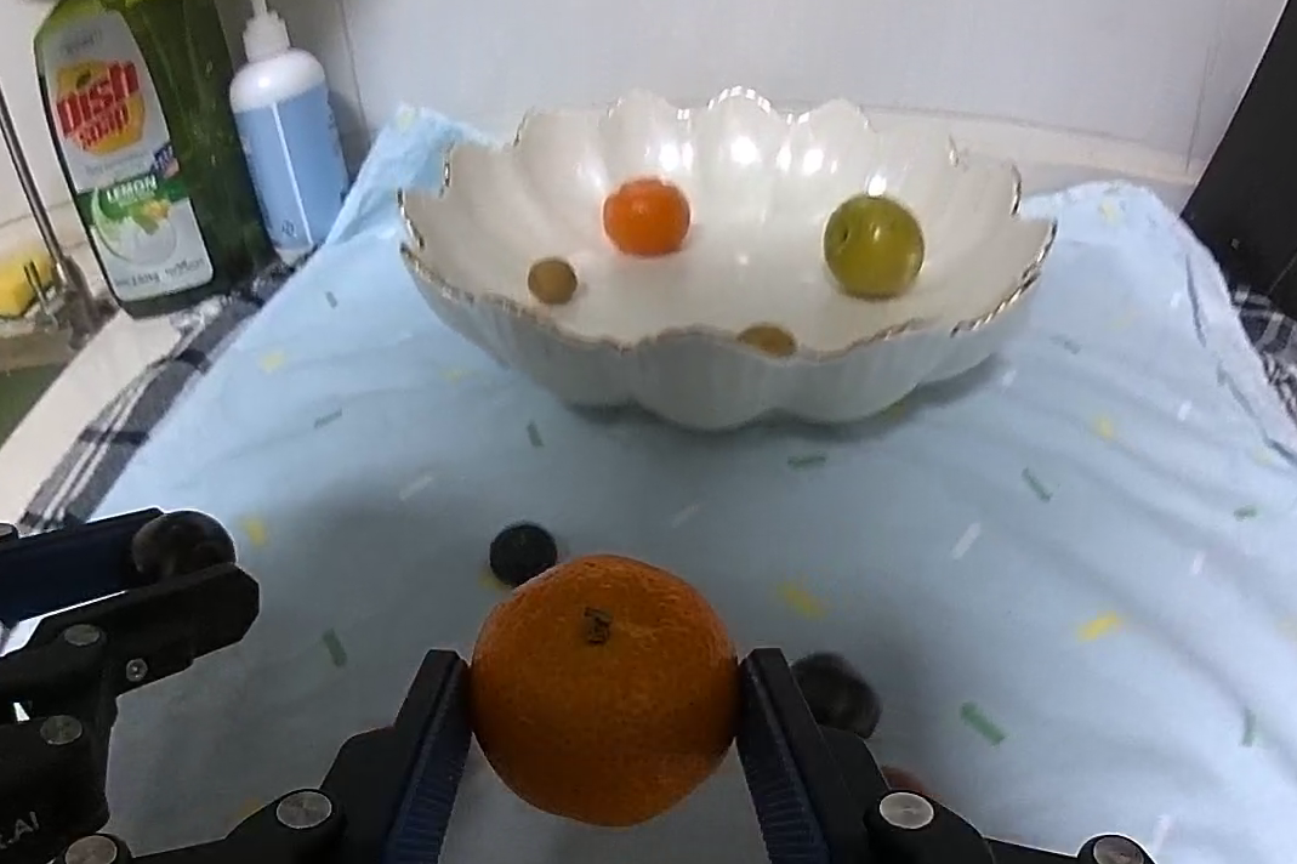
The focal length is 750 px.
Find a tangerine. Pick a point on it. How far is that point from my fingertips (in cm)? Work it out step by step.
Where the fingertips would meet: at (608, 670), depth ~ 12.9 cm
Tangerine: at (602, 672), depth ~ 10.6 cm
Forward = object depth - fingertip depth = 10.6 - 12.9 = -2.3 cm
Right of the fingertips ~ -0.1 cm
Down from the fingertips ~ -0.6 cm
Distance = sqrt(forward**2 + right**2 + down**2) = sqrt((-2.3)**2 + (-0.1)**2 + (-0.6)**2) = 2.4 cm
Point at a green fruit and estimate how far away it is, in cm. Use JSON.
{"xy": [871, 240], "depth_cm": 30.9}
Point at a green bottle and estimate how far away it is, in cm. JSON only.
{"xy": [137, 64], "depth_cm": 30.6}
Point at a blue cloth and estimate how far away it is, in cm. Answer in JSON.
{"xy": [1114, 602], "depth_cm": 20.1}
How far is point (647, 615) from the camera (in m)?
0.11
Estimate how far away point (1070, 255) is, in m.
0.36
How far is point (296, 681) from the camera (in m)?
0.21
